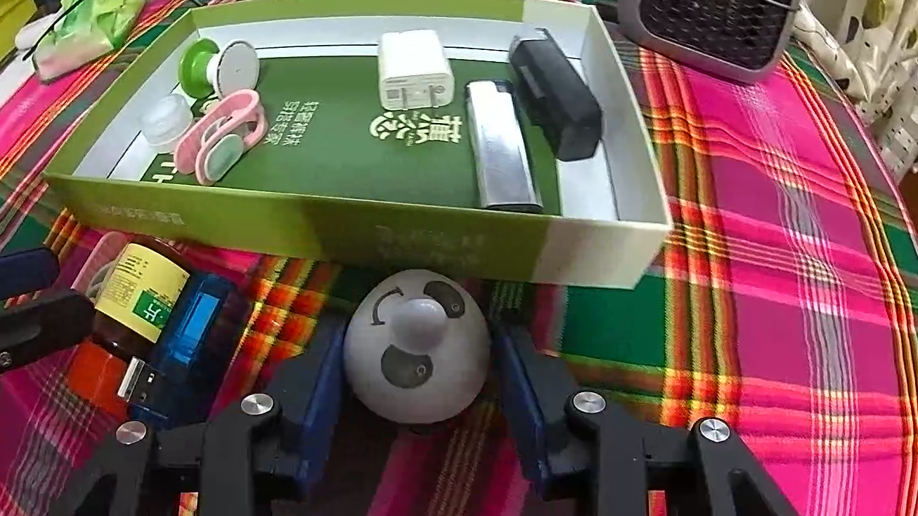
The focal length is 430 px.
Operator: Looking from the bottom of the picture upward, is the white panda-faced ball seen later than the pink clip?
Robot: no
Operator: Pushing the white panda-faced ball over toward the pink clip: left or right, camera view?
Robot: left
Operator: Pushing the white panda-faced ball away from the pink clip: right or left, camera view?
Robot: right
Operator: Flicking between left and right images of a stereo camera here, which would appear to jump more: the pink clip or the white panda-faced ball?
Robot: the white panda-faced ball
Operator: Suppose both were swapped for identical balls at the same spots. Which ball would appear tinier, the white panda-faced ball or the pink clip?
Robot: the pink clip
